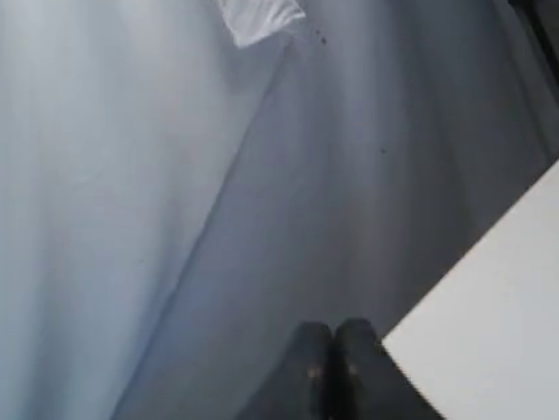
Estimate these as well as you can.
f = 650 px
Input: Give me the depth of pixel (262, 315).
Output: 1238 mm
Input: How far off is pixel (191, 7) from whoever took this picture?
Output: 1083 mm
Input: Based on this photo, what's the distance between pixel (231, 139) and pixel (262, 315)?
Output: 336 mm
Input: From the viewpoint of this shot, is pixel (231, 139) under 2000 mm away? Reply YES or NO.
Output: YES
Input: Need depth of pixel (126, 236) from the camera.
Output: 1092 mm
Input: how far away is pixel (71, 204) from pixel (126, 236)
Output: 100 mm
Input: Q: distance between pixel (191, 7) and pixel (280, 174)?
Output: 324 mm
